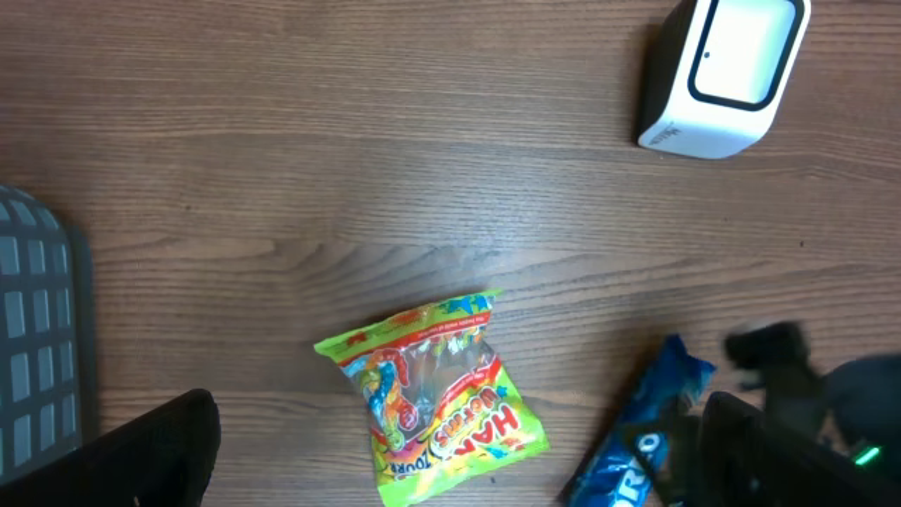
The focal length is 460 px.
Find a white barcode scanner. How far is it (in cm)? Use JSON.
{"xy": [724, 49], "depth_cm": 34.0}
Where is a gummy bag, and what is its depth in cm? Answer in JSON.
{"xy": [455, 427], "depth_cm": 34.8}
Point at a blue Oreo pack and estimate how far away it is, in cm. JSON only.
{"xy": [611, 485], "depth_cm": 37.2}
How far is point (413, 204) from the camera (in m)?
0.388
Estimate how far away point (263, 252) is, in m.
0.374
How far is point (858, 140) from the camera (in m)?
0.435
